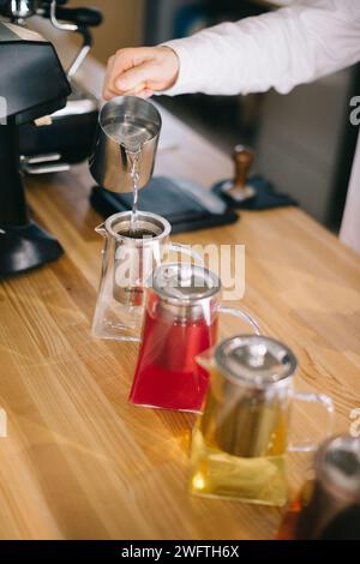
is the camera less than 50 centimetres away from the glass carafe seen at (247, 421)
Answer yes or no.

No

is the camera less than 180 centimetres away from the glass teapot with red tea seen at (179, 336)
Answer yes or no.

Yes

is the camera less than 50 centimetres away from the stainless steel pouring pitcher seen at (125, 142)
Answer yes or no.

No

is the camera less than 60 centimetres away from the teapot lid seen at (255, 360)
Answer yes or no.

No

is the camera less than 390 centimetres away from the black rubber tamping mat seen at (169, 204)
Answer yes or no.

Yes

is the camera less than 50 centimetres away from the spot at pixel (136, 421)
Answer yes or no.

No

